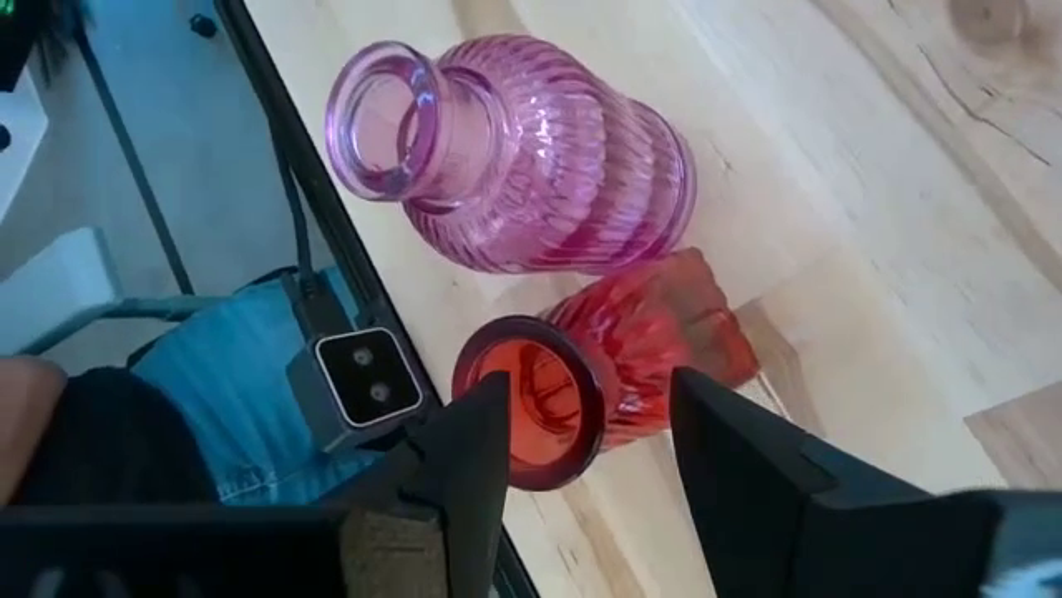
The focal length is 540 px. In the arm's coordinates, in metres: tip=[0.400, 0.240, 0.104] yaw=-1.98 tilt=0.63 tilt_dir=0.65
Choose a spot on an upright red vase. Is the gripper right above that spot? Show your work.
Upright red vase: pixel (639, 359)
Spot straight below the gripper: (596, 392)
Offset right in the image ≈ -0.003 m
Offset up in the image ≈ 0.002 m
Image right, in the arm's axes = (cos(yaw), sin(yaw)) = (cos(-1.98), sin(-1.98)) = (-0.398, -0.917)
Image up, in the arm's axes = (-sin(yaw), cos(yaw)) = (0.917, -0.398)
Move = offset right · image right + offset up · image up = -0.003 · (-0.398, -0.917) + 0.002 · (0.917, -0.398) = (0.003, 0.002) m
Goal = tip + move = (0.400, 0.240) + (0.003, 0.002) = (0.403, 0.242) m
Length of the move = √(0.003² + 0.002²) = 0.004 m
Lined up (within 0.02 m)? 0.004 < 0.02, so yes
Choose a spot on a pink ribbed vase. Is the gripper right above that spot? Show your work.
Pink ribbed vase: pixel (515, 150)
Spot straight below the gripper: (596, 392)
Offset right in the image ≈ -0.021 m
Offset up in the image ≈ 0.051 m
Image right, in the arm's axes = (cos(yaw), sin(yaw)) = (cos(-1.98), sin(-1.98)) = (-0.398, -0.917)
Image up, in the arm's axes = (-sin(yaw), cos(yaw)) = (0.917, -0.398)
Move = offset right · image right + offset up · image up = -0.021 · (-0.398, -0.917) + 0.051 · (0.917, -0.398) = (0.055, -0.001) m
Goal = tip + move = (0.400, 0.240) + (0.055, -0.001) = (0.455, 0.239) m
Length of the move = √(0.055² + (-0.001)²) = 0.055 m
Lined up (within 0.02 m)? 0.055 ≥ 0.02, so no
